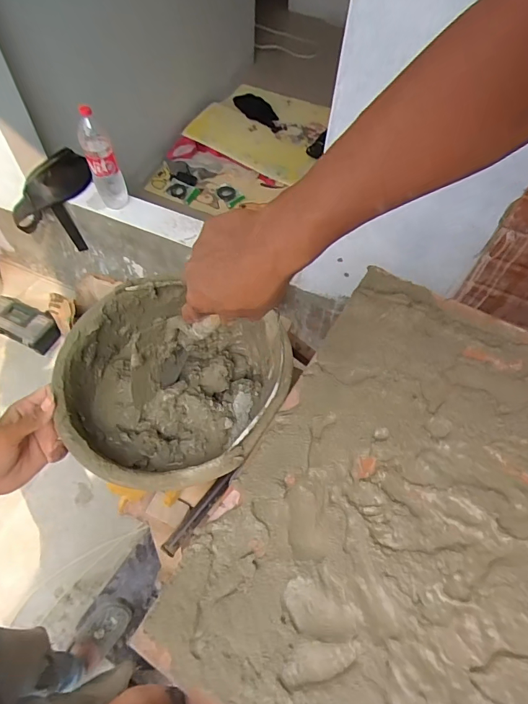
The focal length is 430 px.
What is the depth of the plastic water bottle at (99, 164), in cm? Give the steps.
Opposite edges: (80, 105), (119, 209)
Real size: about 33.7 cm
Size in pixels = sqrt((119 - 80)^2 + (209 - 105)^2) = 111 px
Distance from the camera = focal length * real size / size in pixels = 430 * 33.7 / 111 = 130.5 cm
